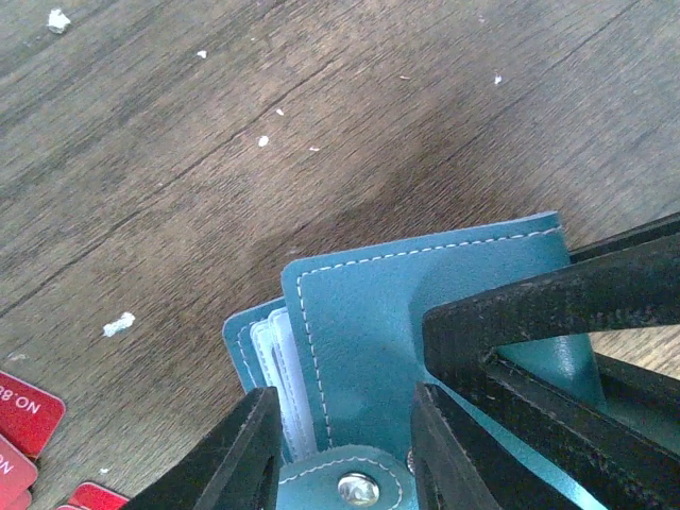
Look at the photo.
Prompt: how far from the red card @ (32, 413) are the gripper tips right now
No need to be exact. Answer in a sentence.
Response: The gap is 8cm.

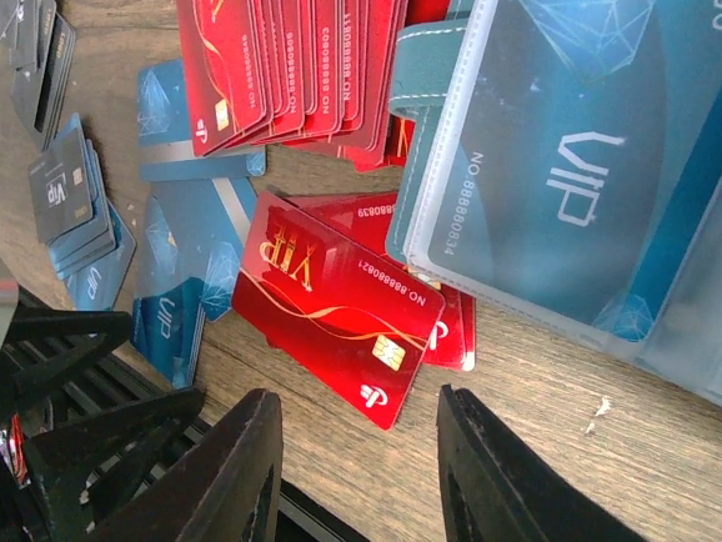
Prompt: how far from the red card @ (360, 332) are the gripper tips right now
No need to be exact. Answer in a sentence.
Response: The gap is 7cm.

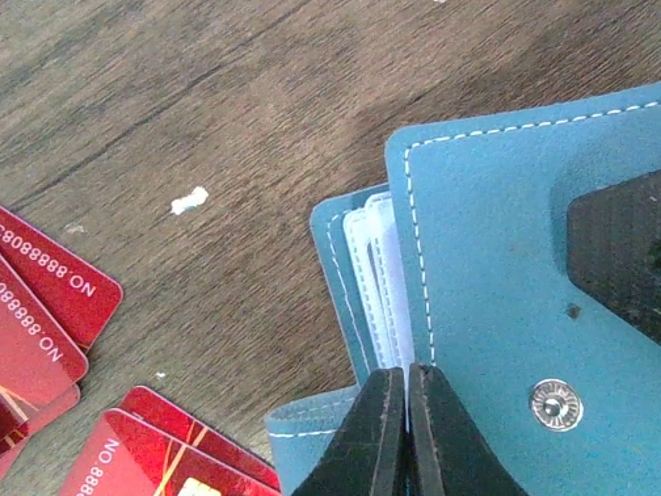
Prompt: how far from the top red card @ (81, 297) are the gripper tips right now
No need to be exact. Answer in a sentence.
Response: The gap is 7cm.

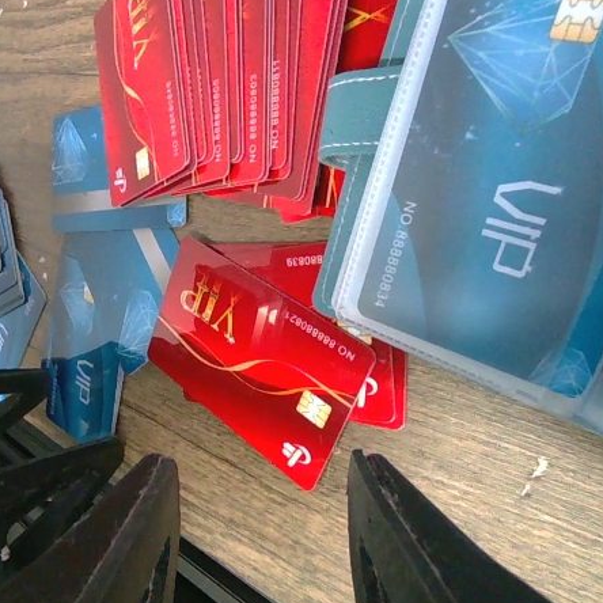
Prompt: how far from the red card @ (273, 368) are the gripper tips right now
No need to be exact. Answer in a sentence.
Response: The gap is 8cm.

